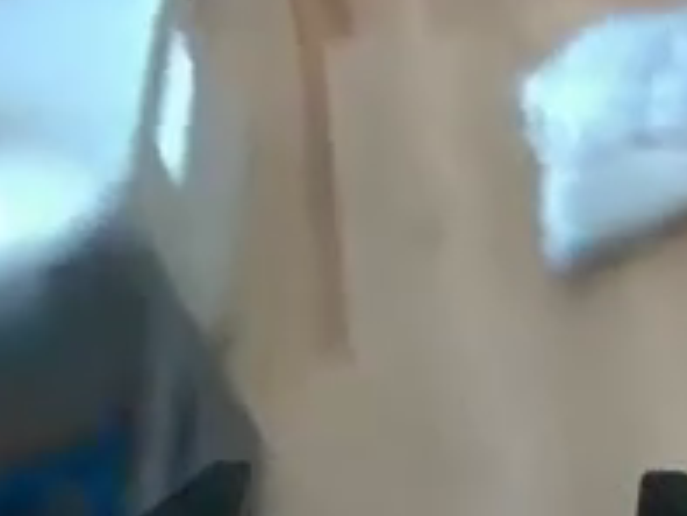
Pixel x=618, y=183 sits fourteen inches from the camera.
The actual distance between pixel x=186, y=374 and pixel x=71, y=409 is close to two inches.
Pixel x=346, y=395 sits fourteen inches from the camera.
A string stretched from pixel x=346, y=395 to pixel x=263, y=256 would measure three inches.
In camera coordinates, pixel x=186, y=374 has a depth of fourteen inches.
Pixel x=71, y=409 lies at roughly fifteen inches from the camera.
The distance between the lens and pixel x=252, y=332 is fifteen inches.
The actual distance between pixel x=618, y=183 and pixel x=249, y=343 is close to five inches.
